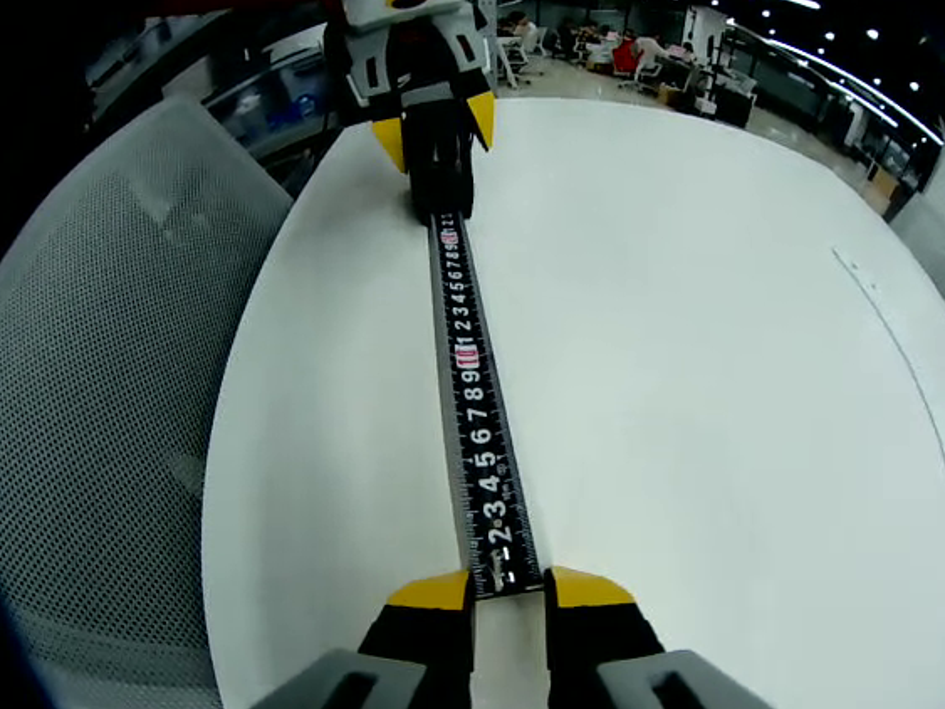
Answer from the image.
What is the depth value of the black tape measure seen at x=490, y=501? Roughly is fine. about 13 centimeters
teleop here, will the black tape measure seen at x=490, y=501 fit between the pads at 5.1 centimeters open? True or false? true
